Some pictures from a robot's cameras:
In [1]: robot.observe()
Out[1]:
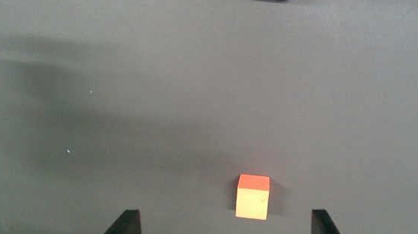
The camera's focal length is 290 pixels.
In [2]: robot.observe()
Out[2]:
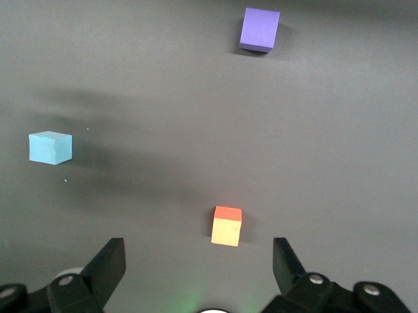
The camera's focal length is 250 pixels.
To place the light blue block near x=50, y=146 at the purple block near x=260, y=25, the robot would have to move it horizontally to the right in the image.
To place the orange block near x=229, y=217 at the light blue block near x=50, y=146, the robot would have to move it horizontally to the left in the image.
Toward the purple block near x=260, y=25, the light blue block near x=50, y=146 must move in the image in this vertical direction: up.
